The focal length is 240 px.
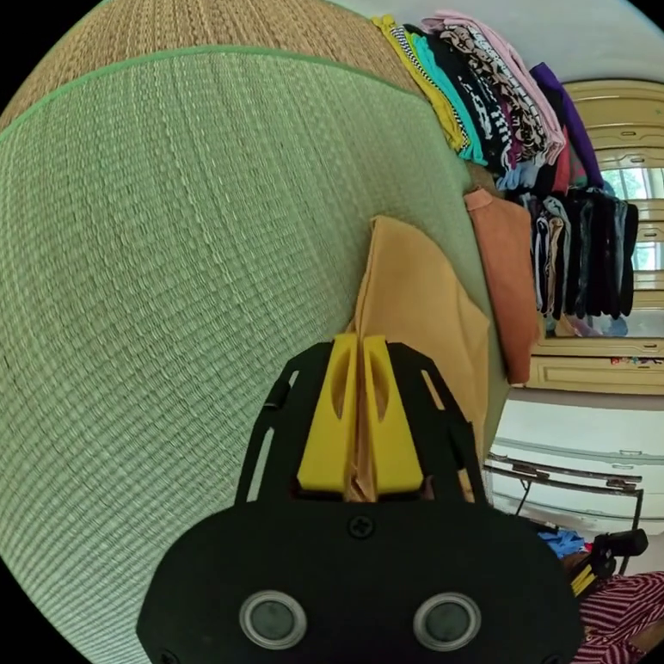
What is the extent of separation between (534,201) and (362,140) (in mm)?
657

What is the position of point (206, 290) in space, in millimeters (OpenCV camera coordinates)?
(-66, -22, 120)

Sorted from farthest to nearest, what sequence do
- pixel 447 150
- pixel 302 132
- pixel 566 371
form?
pixel 566 371 > pixel 447 150 > pixel 302 132

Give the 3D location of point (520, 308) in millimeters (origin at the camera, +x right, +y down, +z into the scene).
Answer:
(373, -53, 389)

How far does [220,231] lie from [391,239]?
0.135 meters

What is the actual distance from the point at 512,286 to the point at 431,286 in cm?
27.4

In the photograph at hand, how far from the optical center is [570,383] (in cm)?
95.9

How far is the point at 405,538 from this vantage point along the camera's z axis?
0.132ft

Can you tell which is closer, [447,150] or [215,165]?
[215,165]

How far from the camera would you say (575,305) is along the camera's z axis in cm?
51.8

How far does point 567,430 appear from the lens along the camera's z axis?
1.038m

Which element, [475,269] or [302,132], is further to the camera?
[475,269]

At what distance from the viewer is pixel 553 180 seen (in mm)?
434

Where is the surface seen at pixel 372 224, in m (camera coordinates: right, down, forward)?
(0.032, -0.090, 0.190)

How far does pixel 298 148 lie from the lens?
0.490 feet

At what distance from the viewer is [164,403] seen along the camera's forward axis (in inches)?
4.19

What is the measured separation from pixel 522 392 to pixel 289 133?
176.9cm

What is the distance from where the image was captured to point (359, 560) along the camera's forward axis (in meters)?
0.038

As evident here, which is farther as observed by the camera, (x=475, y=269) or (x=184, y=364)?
(x=475, y=269)

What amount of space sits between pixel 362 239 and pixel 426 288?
0.277 feet

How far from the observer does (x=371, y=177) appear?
0.625ft

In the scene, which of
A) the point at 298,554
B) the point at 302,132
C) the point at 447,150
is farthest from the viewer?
the point at 447,150

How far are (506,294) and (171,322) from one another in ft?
1.571
